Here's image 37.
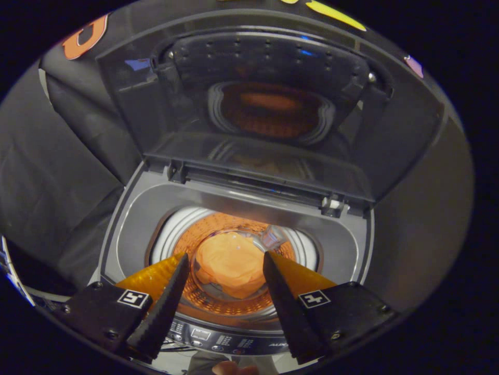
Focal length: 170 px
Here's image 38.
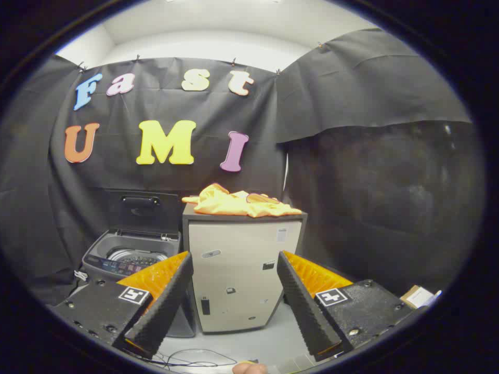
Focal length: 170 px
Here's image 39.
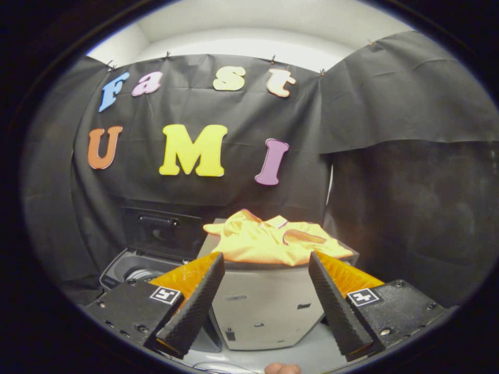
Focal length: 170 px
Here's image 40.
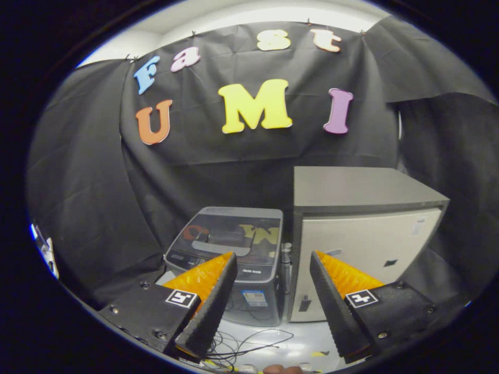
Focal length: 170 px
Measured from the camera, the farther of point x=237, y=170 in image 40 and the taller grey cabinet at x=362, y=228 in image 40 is point x=237, y=170 in image 40.
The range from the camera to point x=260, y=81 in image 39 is 86.8 cm.
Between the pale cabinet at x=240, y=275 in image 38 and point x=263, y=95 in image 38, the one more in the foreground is the pale cabinet at x=240, y=275 in image 38.
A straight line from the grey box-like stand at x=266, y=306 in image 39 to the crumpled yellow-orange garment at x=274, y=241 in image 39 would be 20.2 cm long.
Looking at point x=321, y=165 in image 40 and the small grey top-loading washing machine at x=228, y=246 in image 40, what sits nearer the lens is the small grey top-loading washing machine at x=228, y=246 in image 40.
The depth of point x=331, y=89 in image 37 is 9.8 cm.
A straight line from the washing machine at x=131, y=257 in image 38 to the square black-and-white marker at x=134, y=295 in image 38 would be 68.3 cm long.
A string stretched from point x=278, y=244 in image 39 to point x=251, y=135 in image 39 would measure 72.7 cm.
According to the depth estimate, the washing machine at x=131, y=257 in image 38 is 52.2 cm from the camera.
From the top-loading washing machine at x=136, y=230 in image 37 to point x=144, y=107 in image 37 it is 20.8 cm.
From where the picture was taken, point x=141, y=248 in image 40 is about 106.0 cm away.
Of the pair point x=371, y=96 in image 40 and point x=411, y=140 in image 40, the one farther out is point x=371, y=96 in image 40.
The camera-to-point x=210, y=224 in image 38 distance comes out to 43.3 cm.
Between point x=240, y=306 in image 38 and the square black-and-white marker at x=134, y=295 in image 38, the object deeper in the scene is point x=240, y=306 in image 38.
